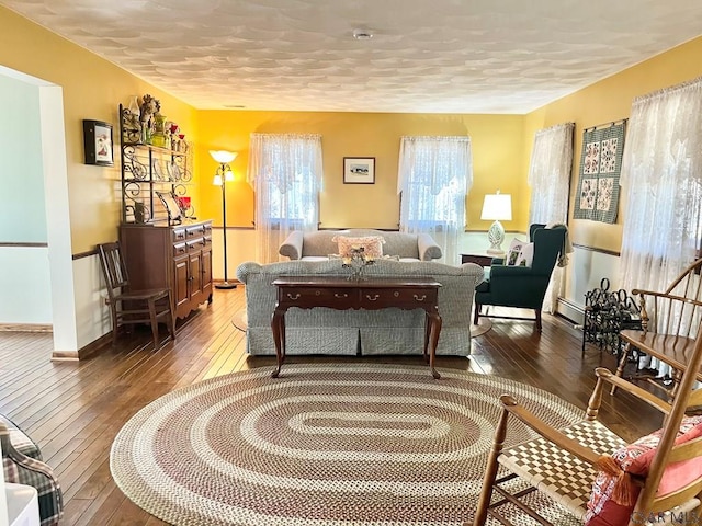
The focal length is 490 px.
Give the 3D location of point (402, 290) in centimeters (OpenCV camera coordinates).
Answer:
(36, 20, 350)

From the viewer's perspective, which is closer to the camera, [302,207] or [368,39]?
[368,39]

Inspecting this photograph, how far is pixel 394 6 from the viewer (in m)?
2.96

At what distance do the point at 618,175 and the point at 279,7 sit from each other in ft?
10.6

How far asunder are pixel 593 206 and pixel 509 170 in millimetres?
2371

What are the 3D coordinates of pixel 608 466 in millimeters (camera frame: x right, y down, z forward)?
(683, 540, 1309)

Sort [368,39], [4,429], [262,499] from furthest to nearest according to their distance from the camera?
[368,39], [262,499], [4,429]

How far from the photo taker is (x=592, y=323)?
4129mm

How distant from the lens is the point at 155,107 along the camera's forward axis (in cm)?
502

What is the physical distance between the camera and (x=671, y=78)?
372cm

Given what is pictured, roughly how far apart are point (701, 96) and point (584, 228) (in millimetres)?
1954

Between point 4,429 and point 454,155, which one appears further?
point 454,155

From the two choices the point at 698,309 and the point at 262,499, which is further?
the point at 698,309

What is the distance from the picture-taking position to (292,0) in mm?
2910

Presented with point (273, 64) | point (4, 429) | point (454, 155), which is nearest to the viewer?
point (4, 429)

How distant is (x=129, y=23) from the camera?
330 cm

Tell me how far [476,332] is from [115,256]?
3.45m

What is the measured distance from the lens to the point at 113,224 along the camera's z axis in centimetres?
448

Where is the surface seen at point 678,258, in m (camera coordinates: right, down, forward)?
(2.33, -0.04, 3.51)

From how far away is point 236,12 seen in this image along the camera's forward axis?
3.09m

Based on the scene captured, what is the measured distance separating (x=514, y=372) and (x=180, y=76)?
4099mm

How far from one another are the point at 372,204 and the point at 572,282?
295cm

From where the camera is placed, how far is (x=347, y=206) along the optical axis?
23.4 feet
